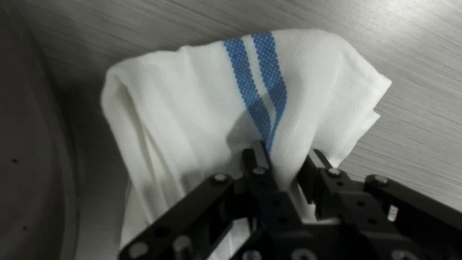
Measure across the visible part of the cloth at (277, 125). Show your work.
True size: about 15.2 cm
Endpoints: (120, 150), (374, 111)
Size in pixels = sqrt((374 - 120)^2 + (150 - 111)^2) = 257 px
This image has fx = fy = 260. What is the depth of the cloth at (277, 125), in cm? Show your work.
Distance from the camera = focal length * true size / size in pixels = 260 * 15.2 / 257 = 15.4 cm
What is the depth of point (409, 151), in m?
0.188
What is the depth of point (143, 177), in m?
0.151
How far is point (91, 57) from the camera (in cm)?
14.6
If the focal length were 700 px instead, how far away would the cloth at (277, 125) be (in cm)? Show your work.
Distance from the camera = focal length * true size / size in pixels = 700 * 15.2 / 257 = 41.4 cm
